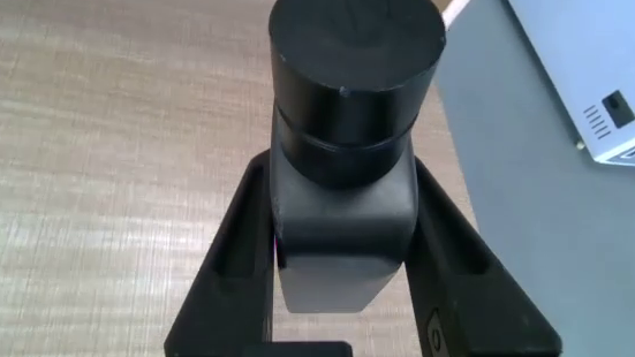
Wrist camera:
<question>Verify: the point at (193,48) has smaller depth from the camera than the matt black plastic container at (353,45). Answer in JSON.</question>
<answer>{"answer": false}</answer>
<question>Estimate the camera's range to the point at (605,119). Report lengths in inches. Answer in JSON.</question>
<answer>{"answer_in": 60.9}</answer>
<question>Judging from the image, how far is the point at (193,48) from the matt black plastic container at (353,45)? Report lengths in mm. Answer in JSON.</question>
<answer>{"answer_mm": 257}</answer>
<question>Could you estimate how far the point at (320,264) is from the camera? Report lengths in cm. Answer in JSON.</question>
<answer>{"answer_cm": 9.8}</answer>
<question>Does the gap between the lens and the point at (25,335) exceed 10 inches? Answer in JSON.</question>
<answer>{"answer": false}</answer>
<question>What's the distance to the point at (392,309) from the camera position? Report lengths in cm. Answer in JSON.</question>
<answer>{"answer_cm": 25.0}</answer>
